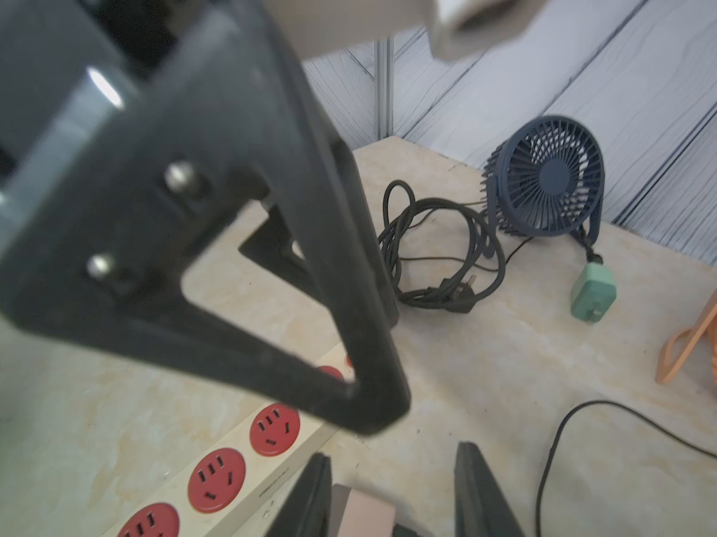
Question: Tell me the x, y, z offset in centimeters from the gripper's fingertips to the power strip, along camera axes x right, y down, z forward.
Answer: -11.6, 7.1, 10.1

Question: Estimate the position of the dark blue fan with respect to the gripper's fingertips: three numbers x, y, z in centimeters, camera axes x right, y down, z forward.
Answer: 18.8, -16.8, 24.7

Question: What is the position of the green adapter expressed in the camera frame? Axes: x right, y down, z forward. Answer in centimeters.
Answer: 21.3, 0.5, 29.0

